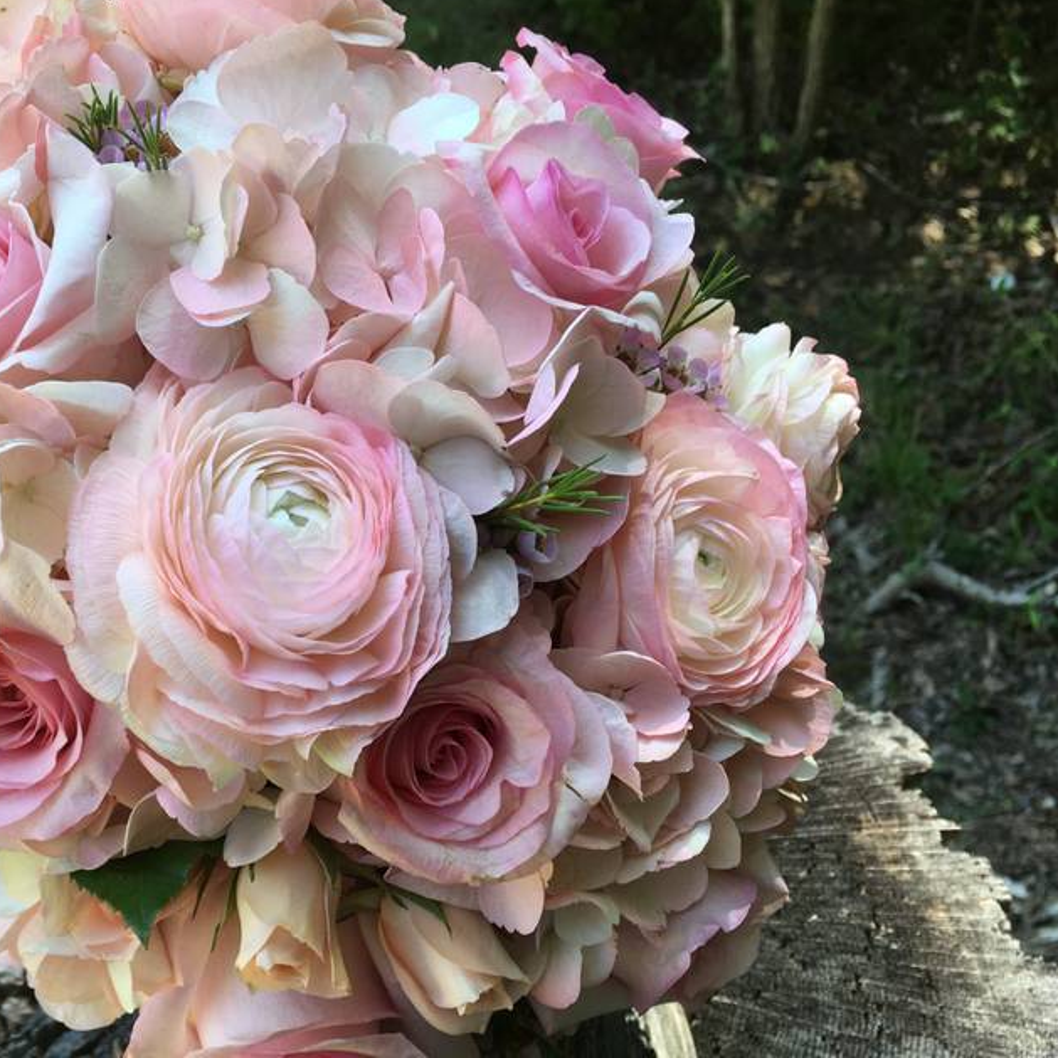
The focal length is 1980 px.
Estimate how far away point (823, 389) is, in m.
0.486
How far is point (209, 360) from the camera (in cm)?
42.6
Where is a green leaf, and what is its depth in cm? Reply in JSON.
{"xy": [147, 882], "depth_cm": 43.4}
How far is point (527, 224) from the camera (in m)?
0.437
